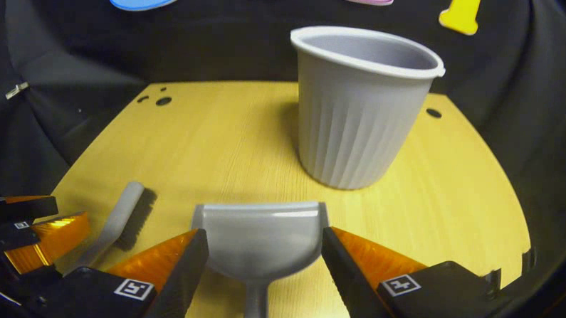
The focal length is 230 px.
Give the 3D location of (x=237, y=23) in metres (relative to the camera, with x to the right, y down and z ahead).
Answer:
(-0.112, -0.400, 0.491)

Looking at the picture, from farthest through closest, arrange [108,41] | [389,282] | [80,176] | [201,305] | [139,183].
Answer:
[108,41] → [80,176] → [139,183] → [201,305] → [389,282]

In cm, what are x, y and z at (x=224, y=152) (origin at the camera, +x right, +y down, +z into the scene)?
(-11.9, -1.4, 45.6)

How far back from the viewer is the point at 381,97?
216 mm

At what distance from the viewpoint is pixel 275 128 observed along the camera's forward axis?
51.0 centimetres

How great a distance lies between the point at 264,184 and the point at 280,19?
0.458 meters

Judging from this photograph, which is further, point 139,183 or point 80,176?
point 80,176

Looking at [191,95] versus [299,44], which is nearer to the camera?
[299,44]

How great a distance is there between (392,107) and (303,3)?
1.383 ft

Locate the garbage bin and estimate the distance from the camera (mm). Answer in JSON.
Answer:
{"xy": [357, 109], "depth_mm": 238}

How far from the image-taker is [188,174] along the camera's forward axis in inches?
16.16

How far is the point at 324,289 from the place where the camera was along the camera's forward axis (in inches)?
10.13

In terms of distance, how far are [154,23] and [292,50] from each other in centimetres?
42.0

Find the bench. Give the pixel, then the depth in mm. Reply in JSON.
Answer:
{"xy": [443, 209], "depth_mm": 323}

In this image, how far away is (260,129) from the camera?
0.507 m

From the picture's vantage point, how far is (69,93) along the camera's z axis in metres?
0.571

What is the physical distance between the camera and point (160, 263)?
0.096 meters

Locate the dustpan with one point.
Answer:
(258, 241)

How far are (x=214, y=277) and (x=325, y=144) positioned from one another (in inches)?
10.24

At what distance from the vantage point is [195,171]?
0.417 metres
